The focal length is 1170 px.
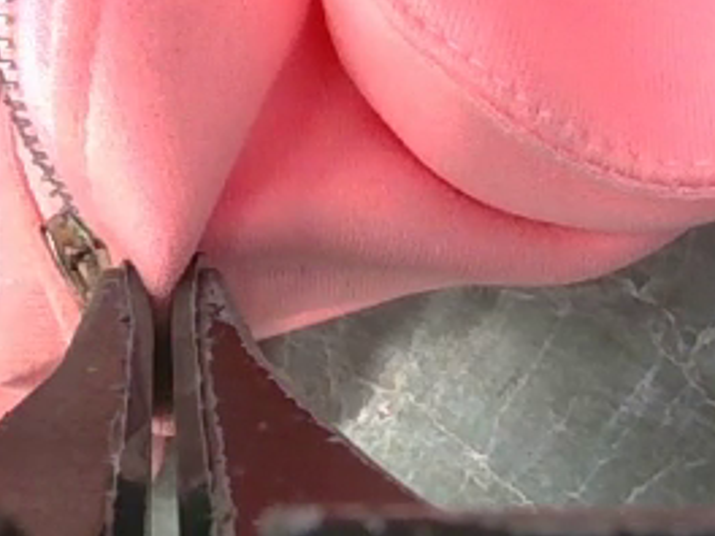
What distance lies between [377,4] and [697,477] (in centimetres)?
10.2

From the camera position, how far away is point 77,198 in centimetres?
13.8

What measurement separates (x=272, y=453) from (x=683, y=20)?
79mm

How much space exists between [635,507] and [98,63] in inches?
4.67

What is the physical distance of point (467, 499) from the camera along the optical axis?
0.21 metres

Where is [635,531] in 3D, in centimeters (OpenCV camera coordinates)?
(0.8, 0.8, 3.7)

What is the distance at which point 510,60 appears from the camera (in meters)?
0.14

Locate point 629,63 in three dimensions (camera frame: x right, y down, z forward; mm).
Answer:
(31, -24, 139)

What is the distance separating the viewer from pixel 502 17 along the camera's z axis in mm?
136

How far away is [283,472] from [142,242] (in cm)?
5.6

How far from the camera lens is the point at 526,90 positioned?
136 mm

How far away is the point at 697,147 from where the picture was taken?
138mm

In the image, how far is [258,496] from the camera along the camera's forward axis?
3.18 inches

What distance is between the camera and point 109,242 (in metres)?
0.14

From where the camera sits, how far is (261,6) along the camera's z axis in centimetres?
13.9

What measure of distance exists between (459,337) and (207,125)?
91 mm

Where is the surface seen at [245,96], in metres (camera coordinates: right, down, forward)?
(-0.014, -0.021, 0.139)
